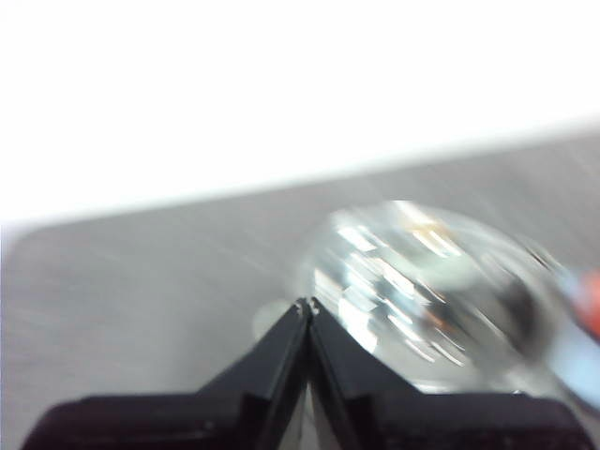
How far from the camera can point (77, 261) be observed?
0.710m

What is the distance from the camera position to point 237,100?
31.47 inches

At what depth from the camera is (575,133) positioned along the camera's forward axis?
104.0cm

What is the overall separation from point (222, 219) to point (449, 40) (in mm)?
561

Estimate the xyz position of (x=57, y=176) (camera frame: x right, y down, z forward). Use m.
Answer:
(-0.458, -0.090, 0.787)

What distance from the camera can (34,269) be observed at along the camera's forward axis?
69.6cm

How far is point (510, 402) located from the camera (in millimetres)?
55

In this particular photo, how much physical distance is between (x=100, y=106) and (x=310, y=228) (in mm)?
423

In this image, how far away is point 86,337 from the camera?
55.6 centimetres

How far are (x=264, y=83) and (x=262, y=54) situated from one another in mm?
52

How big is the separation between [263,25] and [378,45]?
220 millimetres

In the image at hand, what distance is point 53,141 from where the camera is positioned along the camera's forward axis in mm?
753

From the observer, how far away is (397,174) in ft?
2.997

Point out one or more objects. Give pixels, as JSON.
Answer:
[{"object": "blurred lid", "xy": [422, 292]}]

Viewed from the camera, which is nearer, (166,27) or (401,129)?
(166,27)

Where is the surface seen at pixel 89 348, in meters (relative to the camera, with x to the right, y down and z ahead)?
(-0.274, 0.155, 0.540)

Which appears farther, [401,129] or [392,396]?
[401,129]

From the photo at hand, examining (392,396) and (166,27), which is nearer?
(392,396)
